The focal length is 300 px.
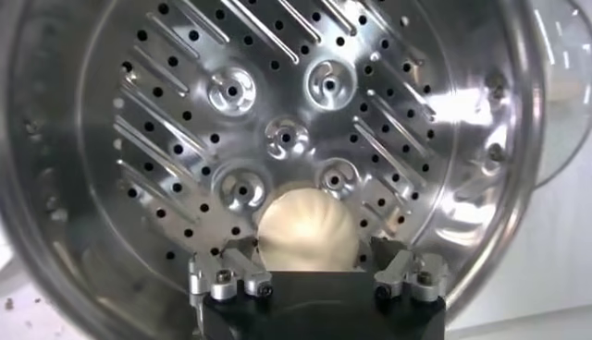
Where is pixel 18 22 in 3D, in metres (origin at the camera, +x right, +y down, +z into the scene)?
(-0.131, -0.069, 0.141)

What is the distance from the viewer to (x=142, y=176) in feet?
0.713

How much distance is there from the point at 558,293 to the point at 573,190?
0.572ft

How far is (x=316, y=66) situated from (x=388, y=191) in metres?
0.116

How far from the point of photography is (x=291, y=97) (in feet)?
0.746

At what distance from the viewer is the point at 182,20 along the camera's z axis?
0.207 m

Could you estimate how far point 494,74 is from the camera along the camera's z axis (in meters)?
0.203

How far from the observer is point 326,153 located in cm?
23.9

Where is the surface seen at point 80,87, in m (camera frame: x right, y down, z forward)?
(-0.136, -0.052, 0.187)

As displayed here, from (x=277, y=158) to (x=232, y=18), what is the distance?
10.4 cm

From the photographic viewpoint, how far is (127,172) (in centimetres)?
21.3

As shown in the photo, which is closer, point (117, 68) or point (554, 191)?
point (117, 68)

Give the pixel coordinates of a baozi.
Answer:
(307,234)

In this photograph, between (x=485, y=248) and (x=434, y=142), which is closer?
(x=485, y=248)

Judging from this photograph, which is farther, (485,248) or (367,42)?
(367,42)

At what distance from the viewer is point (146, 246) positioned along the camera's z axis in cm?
24.3

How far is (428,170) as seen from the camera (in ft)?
0.823

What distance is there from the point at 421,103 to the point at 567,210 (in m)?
0.410
